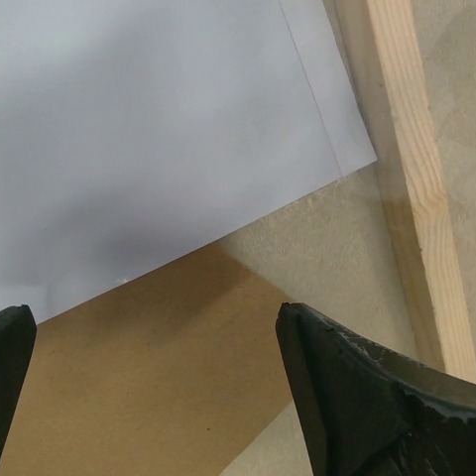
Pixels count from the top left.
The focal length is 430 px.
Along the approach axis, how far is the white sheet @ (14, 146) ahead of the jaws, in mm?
Something like 46 mm.
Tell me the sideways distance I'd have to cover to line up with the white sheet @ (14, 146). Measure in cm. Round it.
5 cm left, more or less.
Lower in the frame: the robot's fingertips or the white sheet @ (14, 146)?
The robot's fingertips are lower in the frame.
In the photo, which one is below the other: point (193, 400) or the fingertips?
In the photo, point (193, 400) is below the fingertips.
